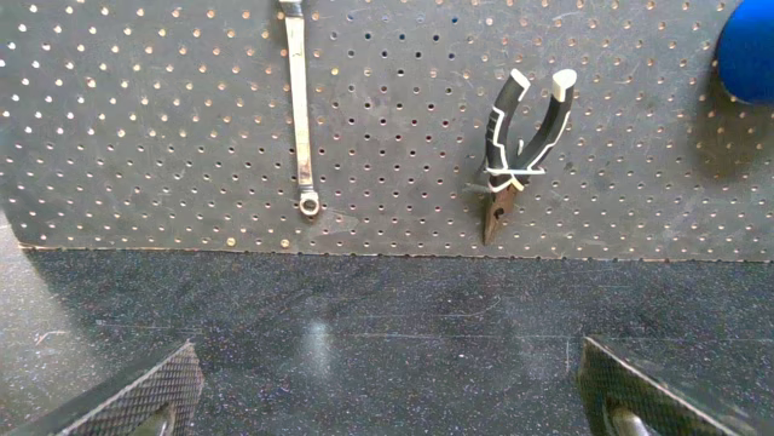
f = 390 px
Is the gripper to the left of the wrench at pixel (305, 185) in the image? no
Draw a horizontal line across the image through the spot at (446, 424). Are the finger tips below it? No.
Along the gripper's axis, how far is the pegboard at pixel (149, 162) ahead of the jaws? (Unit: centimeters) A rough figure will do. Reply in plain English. Ignoring sideways offset, the pegboard at pixel (149, 162) is ahead of the fingertips along the tool axis by 24 cm.
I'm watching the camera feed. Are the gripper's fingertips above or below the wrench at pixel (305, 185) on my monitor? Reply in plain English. The gripper's fingertips appear below the wrench at pixel (305, 185) in the image.
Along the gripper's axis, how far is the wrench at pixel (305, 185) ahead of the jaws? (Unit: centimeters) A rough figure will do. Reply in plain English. Measured along the approach axis, the fingertips are short of the wrench at pixel (305, 185) by 25 cm.
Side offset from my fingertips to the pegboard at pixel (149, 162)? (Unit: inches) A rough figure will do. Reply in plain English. The side offset from the fingertips to the pegboard at pixel (149, 162) works out to 9 in left.
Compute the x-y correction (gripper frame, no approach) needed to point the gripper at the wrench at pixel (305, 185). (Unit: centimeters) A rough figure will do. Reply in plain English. In the gripper's frame, pointing the fingers straight at the wrench at pixel (305, 185) calls for a shift of 8 cm left and 6 cm down.
